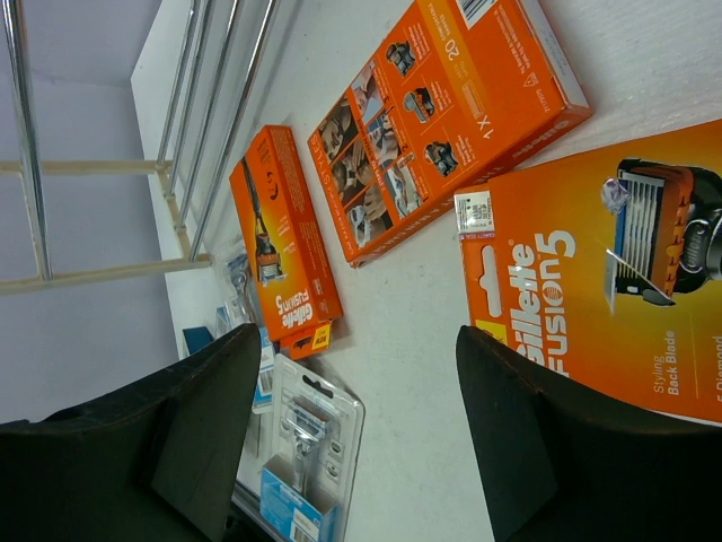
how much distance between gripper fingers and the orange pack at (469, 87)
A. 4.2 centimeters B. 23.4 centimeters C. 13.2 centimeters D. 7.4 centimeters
C. 13.2 centimeters
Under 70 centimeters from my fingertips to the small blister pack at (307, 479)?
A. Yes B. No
A. Yes
